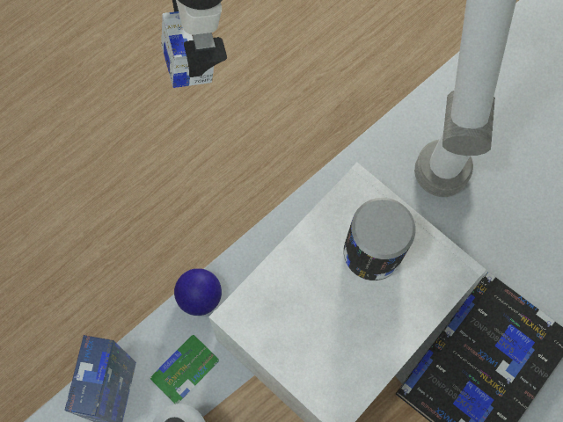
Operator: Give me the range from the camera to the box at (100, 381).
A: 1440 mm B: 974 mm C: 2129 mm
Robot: B
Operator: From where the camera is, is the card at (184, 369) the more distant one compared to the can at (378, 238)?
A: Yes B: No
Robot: A
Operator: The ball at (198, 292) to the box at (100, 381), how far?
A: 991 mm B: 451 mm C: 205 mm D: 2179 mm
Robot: C
